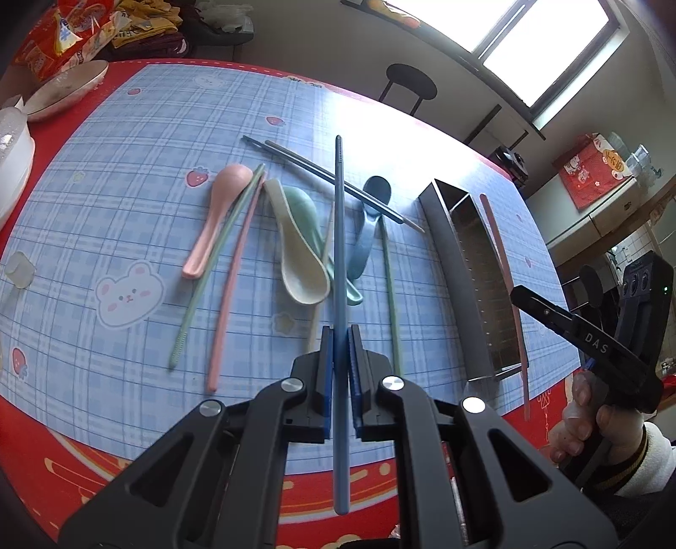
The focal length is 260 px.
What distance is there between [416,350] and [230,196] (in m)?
0.238

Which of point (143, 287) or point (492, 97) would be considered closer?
point (143, 287)

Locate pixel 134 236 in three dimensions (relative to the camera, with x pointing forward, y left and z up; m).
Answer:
(0.181, 0.184, 0.031)

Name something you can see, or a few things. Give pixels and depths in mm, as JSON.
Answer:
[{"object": "pink spoon", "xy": [213, 219], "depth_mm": 215}, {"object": "steel utensil tray", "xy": [447, 262], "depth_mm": 309}, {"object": "green spoon", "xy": [303, 207], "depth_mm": 248}, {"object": "blue chopstick", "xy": [339, 235], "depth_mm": 147}, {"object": "blue spoon", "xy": [368, 227], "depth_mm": 270}, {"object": "cream spoon", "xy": [295, 254], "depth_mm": 229}]

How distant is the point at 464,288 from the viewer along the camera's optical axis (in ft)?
0.910

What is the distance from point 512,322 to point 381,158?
0.312m

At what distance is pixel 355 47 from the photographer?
859mm

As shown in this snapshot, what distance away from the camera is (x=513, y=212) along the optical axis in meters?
0.554

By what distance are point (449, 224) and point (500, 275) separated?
0.109 metres

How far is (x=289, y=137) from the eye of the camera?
321mm

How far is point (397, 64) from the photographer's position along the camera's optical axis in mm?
846

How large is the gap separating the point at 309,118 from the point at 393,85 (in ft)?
3.282

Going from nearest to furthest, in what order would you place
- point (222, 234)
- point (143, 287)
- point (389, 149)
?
1. point (143, 287)
2. point (222, 234)
3. point (389, 149)

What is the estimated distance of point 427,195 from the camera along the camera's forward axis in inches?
13.82

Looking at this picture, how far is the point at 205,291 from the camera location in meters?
0.192

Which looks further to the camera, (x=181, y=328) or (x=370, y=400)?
(x=181, y=328)

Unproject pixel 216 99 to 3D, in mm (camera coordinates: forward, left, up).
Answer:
(306, 189, 266)

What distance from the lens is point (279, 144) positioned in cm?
30.6
